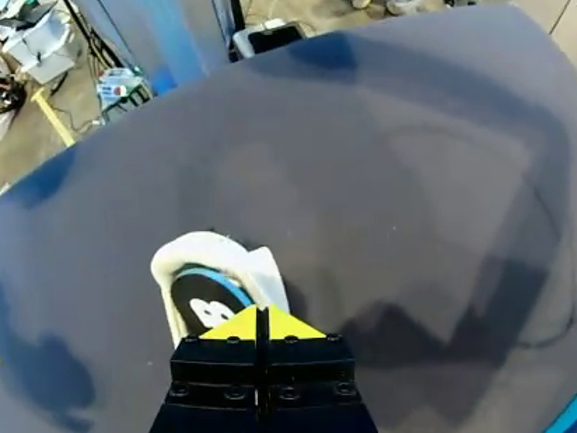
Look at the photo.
The distance from the camera to the surface at x=102, y=181 comes out to twelve inches.
From the look of it, the surface at x=430, y=102 is thirteen inches from the camera.
Measured from the camera, the closer of the surface at x=355, y=339 and the surface at x=392, y=181 is the surface at x=355, y=339.
From the surface at x=231, y=129 to the surface at x=168, y=233 it is five inches.
The surface at x=231, y=129 appears at a camera distance of thirteen inches.
The distance between the lens and the surface at x=219, y=196 is twelve inches.
The camera is separated from the surface at x=168, y=233 by twelve inches.
The Euclidean distance from the surface at x=392, y=181 to the surface at x=102, y=181 measures thirteen inches.
